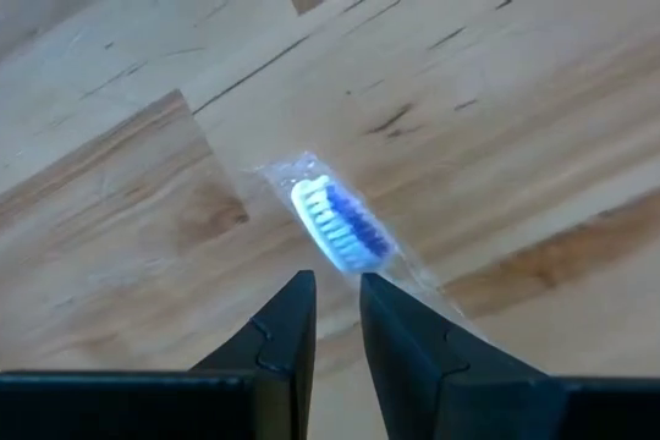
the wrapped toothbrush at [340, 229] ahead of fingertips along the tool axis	8 millimeters
